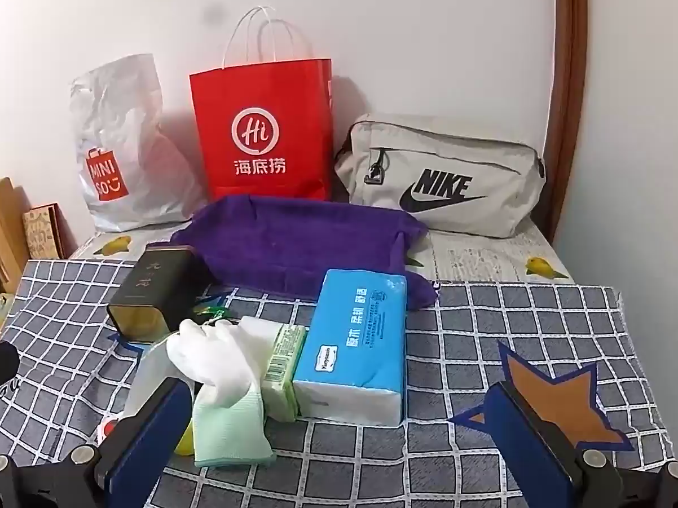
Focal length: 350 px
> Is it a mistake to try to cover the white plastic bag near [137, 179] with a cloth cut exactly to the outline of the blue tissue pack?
Yes.
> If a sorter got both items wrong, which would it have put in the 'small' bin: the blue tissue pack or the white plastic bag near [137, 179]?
The white plastic bag.
